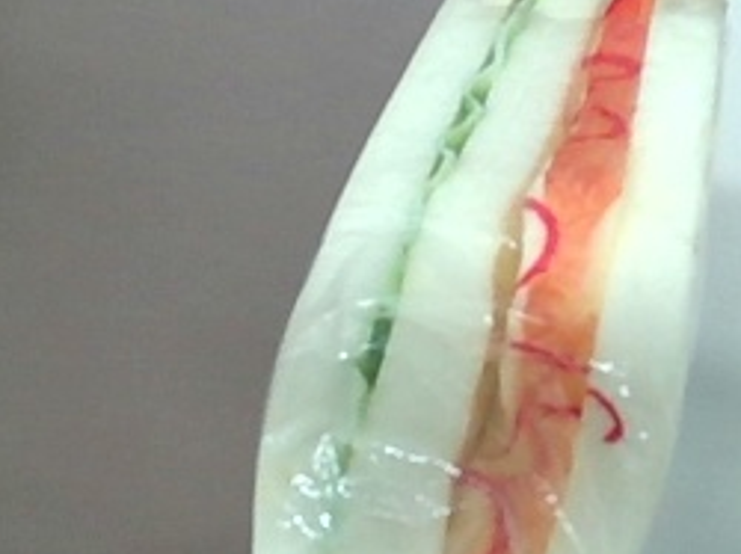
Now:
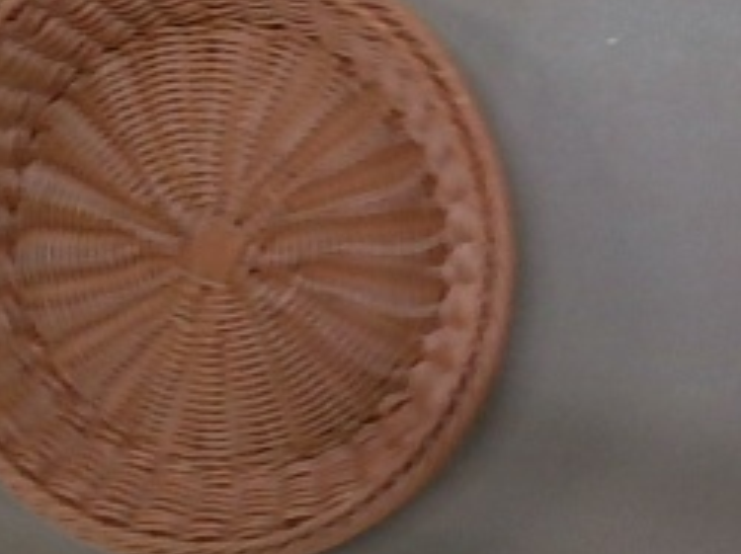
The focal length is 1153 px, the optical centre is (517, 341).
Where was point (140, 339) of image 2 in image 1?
out of view
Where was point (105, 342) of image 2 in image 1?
out of view
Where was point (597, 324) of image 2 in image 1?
out of view
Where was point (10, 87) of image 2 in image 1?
out of view
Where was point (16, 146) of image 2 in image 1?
out of view
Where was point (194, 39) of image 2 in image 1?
out of view
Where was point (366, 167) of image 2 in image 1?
out of view
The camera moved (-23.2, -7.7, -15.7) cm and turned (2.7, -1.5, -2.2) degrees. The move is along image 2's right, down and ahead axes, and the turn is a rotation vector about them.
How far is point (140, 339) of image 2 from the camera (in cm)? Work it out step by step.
Match in image 1: out of view, so can't triangulate
Depth by eye ≈ 57.1 cm
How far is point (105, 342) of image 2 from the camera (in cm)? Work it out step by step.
Match in image 1: out of view, so can't triangulate
Depth by eye ≈ 57.2 cm
